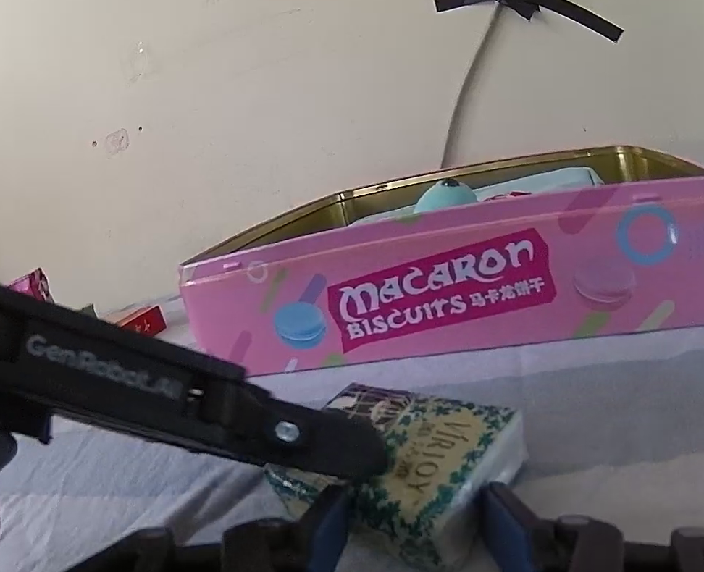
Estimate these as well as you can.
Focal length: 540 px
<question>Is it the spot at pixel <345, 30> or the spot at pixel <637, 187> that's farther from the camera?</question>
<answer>The spot at pixel <345, 30></answer>
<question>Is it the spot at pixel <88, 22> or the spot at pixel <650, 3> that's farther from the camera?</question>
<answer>The spot at pixel <88, 22></answer>
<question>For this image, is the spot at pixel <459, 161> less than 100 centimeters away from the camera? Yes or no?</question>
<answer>Yes</answer>
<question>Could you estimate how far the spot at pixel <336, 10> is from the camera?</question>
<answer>Approximately 54.6 centimeters</answer>
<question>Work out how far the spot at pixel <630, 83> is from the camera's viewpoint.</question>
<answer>Approximately 50.2 centimeters</answer>
